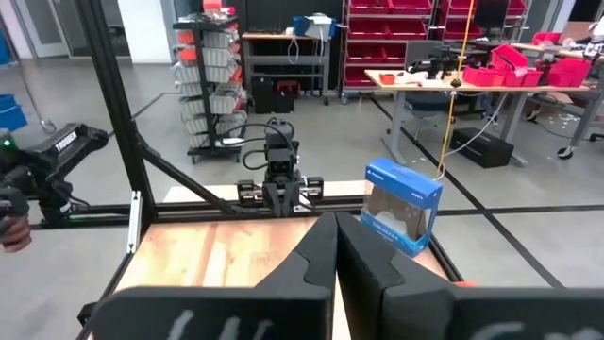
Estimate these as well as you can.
[request] Report the depth value at the spot at (192, 149). Tell me briefly.
[reply] About 284 cm from the camera.
[request] So how far away from us is the blue boxed game controller @ (404, 208) in this picture? Tell me briefly.
[reply] Close to 70 cm.
[request] What's the camera depth reading for the spot at (373, 110)? Tell me briefly.
[reply] I'd say 429 cm.
[request] What's the depth of the spot at (246, 229) in this frame? Tell me briefly.
[reply] Depth: 81 cm.
[request] The spot at (582, 130) vs the spot at (545, 84): is the first one farther from the camera?
[reply] Yes
[request] Range to the spot at (500, 174)? Tell me briefly.
[reply] About 273 cm from the camera.
[request] How far off is the spot at (330, 19) from whoever took this picture? Tell me briefly.
[reply] Roughly 391 cm.
